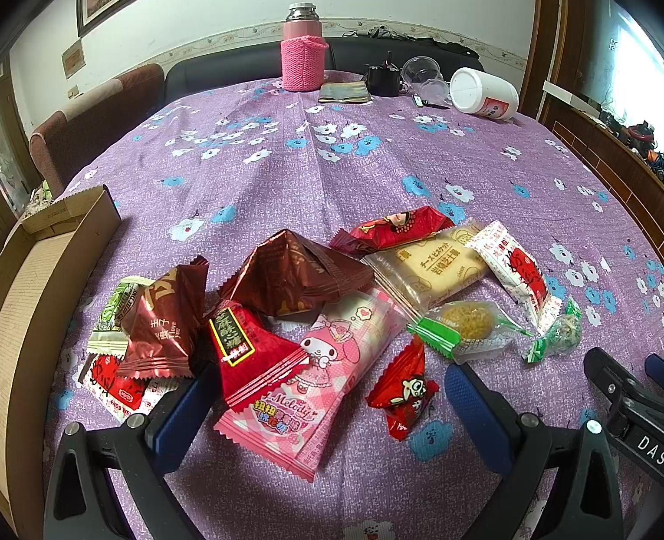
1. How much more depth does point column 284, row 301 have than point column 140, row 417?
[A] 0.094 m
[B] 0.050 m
[B] 0.050 m
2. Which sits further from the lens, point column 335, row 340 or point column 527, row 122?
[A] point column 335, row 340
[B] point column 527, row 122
[B] point column 527, row 122
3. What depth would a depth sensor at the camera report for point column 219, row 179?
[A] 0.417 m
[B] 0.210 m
[B] 0.210 m
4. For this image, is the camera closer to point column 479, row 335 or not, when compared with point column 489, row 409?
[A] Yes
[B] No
[B] No
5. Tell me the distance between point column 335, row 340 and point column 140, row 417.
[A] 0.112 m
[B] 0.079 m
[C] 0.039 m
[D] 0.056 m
[B] 0.079 m
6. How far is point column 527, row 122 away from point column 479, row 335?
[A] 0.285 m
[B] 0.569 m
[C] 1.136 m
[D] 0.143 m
[B] 0.569 m
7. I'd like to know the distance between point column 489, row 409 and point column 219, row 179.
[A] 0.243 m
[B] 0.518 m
[A] 0.243 m
